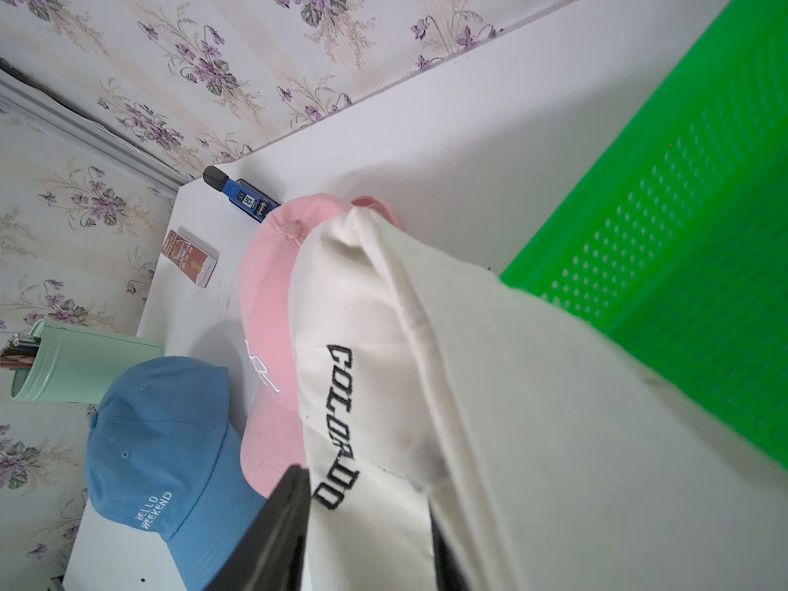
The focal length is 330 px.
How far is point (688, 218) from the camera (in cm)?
19.1
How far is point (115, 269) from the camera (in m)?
0.677
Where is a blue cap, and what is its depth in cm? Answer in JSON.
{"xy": [167, 485], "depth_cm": 33.0}
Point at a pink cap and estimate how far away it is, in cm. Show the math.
Location: (272, 442)
Edge pixels: (251, 485), (303, 197)
Apparent size = √((303 − 251)² + (485 − 197)²) = 293 px
Physical size ≈ 25.4 cm
Depth = focal length × physical size ÷ apparent size = 330 × 25.4 ÷ 293 = 28.6 cm
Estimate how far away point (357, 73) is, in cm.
44.1
